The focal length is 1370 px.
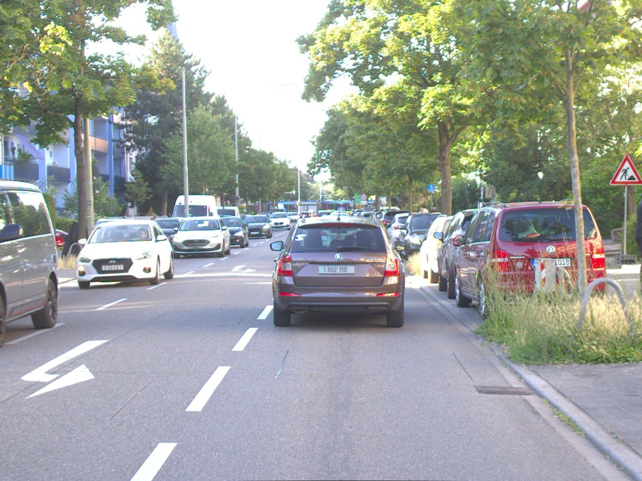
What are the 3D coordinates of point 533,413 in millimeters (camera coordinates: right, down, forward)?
(1680, 1352, 10827)

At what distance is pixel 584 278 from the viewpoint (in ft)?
50.4

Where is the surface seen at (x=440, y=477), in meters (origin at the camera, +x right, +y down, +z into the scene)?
(0.71, 1.41, 8.18)

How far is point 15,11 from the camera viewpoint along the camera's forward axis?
22084mm

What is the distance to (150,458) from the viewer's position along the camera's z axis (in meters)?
8.58

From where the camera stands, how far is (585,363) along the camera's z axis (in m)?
13.7

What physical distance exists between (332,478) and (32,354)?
756 centimetres

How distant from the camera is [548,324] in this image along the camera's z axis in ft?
45.9

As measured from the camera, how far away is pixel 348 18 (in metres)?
36.2

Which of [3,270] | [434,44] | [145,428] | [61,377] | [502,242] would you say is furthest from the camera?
[434,44]

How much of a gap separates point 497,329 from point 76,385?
660cm

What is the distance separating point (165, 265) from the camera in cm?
3057

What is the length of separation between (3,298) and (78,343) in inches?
39.8

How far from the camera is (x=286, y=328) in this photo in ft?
58.2

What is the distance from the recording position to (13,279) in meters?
16.1

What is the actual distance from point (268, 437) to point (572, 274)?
8.01 meters

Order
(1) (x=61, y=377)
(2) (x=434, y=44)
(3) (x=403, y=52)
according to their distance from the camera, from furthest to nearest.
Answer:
(2) (x=434, y=44), (3) (x=403, y=52), (1) (x=61, y=377)

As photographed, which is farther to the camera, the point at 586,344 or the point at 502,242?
the point at 502,242

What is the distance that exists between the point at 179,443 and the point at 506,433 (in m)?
2.36

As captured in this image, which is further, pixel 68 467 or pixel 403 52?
pixel 403 52

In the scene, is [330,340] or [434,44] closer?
[330,340]

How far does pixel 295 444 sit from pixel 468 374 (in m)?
4.33

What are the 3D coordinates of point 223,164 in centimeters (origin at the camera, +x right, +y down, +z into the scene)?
(-563, -434, 7937)
